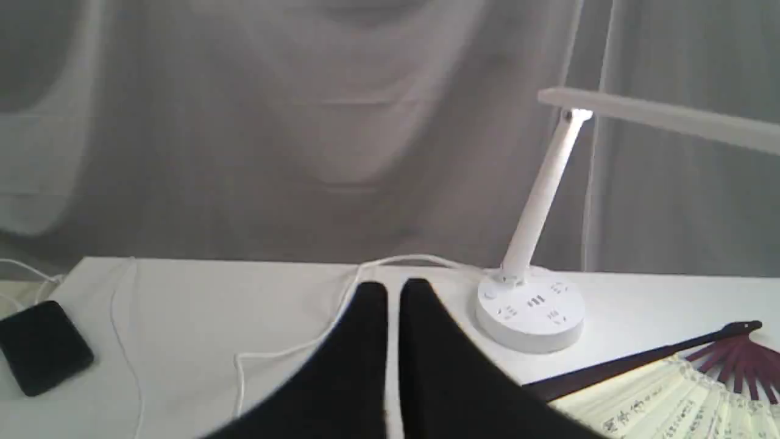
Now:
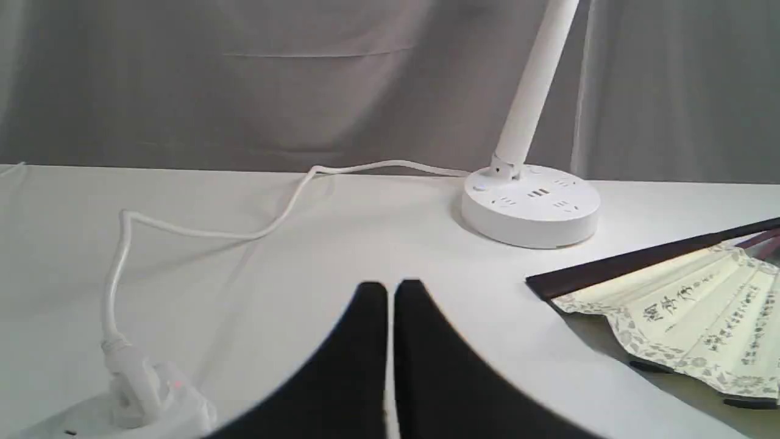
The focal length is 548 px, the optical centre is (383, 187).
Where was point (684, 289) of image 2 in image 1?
[636, 403]
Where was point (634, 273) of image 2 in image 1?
[604, 383]
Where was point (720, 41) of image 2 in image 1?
[727, 91]
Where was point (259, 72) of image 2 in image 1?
[303, 119]
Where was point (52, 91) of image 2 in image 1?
[124, 138]
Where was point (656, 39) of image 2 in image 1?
[666, 90]
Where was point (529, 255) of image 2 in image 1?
[525, 361]
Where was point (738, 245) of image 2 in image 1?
[688, 357]
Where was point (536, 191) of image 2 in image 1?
[534, 299]
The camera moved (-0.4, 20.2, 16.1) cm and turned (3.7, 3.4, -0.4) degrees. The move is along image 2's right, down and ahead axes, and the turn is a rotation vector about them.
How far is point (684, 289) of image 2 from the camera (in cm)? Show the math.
Same point in image 1: (636, 403)
Lens distortion: small
Without the rotation = (636, 403) rotated by (-3.7, -3.4, 0.4) degrees = (602, 441)
Disparity in y = 441 - 289 = 152 px
Pixels from centre = 441 - 187 = 254 px
Depth = (focal length · move down - pixels from centre · move ahead) / disparity = (548 · 20.2 - 254 · 16.1) / 152 = (11069.6 - 4089.4) / 152 = 6980.2 / 152 = 45.9 cm
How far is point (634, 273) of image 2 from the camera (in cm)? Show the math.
Same point in image 1: (604, 383)
Lens distortion: small
Without the rotation = (604, 383) rotated by (-3.7, -3.4, 0.4) degrees = (571, 421)
Disparity in y = 421 - 273 = 148 px
Pixels from centre = 421 - 187 = 234 px
Depth = (focal length · move down - pixels from centre · move ahead) / disparity = (548 · 20.2 - 234 · 16.1) / 148 = (11069.6 - 3767.4) / 148 = 7302.2 / 148 = 49.3 cm
